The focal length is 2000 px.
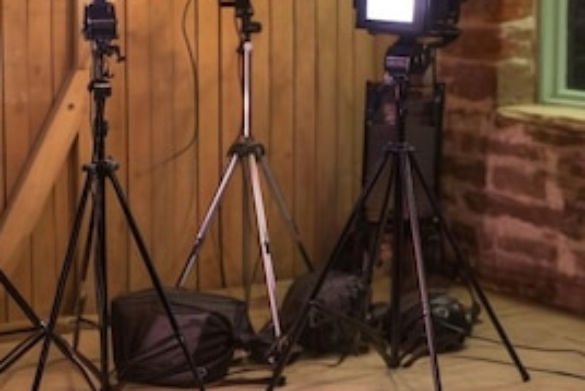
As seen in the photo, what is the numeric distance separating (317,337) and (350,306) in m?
0.16

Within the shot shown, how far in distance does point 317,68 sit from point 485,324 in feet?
4.34

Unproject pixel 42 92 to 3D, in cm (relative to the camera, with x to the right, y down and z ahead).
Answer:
(-91, -38, 734)

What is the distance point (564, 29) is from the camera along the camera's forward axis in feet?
26.0

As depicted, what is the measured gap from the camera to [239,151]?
721 centimetres

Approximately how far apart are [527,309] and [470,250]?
505 millimetres

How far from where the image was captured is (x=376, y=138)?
7.94m

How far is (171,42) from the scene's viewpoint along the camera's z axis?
25.2 ft

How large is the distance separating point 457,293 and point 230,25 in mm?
1399

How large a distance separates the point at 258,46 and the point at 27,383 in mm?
1914

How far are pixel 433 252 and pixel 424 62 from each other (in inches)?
62.7

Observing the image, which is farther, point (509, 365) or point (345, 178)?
point (345, 178)

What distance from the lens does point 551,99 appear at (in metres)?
7.96

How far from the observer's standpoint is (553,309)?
7.72 m

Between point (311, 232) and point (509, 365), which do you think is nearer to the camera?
point (509, 365)

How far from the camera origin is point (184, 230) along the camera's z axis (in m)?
7.81

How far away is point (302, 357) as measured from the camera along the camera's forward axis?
6959 mm

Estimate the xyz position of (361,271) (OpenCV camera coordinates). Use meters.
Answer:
(0.25, 0.28, 7.39)

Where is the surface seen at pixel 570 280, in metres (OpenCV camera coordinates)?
(1.07, 0.33, 7.63)

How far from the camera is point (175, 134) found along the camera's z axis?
305 inches
